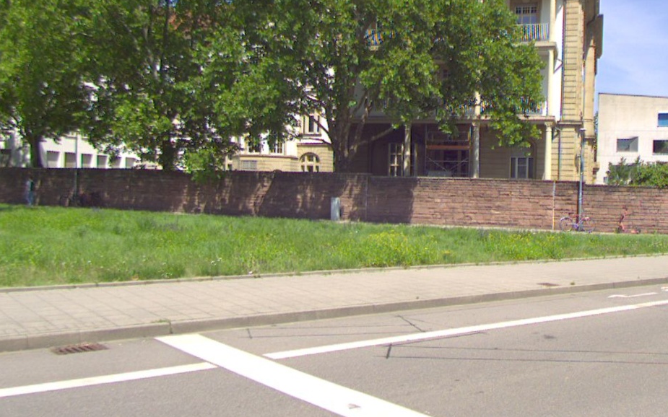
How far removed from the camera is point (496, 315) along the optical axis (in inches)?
387

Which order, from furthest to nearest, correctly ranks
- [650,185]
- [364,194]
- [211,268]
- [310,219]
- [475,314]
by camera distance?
[364,194] > [650,185] > [310,219] > [211,268] > [475,314]

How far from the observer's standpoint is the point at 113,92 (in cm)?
4089

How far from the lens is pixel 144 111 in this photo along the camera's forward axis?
3814cm

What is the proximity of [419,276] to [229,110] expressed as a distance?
21.2 meters

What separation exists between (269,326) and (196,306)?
1.18 m

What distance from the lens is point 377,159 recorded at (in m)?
49.5

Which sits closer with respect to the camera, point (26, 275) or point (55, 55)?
point (26, 275)

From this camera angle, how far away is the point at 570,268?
15.3 m

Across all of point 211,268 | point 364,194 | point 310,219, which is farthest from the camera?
point 364,194

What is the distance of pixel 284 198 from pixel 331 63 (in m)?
7.54

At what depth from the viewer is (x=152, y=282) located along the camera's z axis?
1141 centimetres

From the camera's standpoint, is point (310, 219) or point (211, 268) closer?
point (211, 268)

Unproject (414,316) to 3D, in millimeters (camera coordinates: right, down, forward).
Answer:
(1114, 1423, 9766)

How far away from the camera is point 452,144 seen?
44.4 m

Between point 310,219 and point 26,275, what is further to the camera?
point 310,219

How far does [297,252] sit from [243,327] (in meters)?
6.41

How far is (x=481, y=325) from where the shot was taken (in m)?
8.99

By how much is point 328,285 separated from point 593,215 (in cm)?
2425

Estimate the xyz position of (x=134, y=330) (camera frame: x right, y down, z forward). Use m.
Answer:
(-2.22, 1.32, 8.30)

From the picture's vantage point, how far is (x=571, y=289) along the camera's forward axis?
12824 millimetres

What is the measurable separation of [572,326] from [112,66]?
1560 inches

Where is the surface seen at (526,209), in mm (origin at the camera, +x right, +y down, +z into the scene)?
(9093, 49, 33217)
